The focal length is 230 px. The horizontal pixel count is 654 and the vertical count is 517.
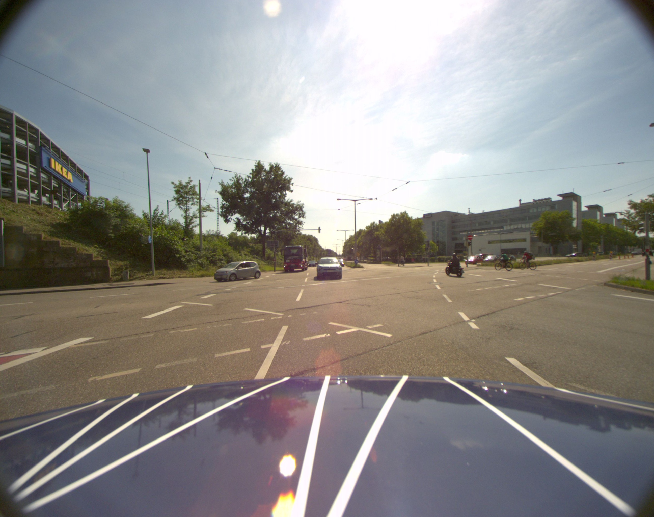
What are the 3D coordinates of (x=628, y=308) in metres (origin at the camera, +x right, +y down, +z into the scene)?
(8.55, 1.34, 6.53)

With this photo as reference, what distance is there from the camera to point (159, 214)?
2347 cm

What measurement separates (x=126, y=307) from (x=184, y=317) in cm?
347

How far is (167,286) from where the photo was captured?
15.3 meters

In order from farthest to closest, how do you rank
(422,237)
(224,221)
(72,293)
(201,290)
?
(422,237)
(224,221)
(72,293)
(201,290)

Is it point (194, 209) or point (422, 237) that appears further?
point (422, 237)

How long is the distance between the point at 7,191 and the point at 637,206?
475 ft

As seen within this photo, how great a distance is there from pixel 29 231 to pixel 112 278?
16.7ft

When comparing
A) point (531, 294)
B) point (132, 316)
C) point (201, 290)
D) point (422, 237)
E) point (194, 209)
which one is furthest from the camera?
point (422, 237)

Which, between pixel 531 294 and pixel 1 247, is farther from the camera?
pixel 1 247

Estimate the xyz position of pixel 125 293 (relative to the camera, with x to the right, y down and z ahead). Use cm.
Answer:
(-1080, 171, 1222)

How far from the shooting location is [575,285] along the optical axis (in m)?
11.1

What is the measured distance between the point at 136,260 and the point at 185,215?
1158 cm

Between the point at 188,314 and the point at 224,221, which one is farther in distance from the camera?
the point at 224,221

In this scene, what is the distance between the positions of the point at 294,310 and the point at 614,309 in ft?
29.6

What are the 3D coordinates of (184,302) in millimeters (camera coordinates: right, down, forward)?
(-5603, 1618, 8921)

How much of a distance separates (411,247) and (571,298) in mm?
62452

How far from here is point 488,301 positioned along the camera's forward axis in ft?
26.1

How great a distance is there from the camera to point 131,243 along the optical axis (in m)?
19.7

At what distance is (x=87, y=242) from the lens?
58.2 feet

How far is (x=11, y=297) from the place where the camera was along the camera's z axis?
12.0 metres

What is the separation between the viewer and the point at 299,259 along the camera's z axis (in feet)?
88.7

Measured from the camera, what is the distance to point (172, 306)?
8.27 m
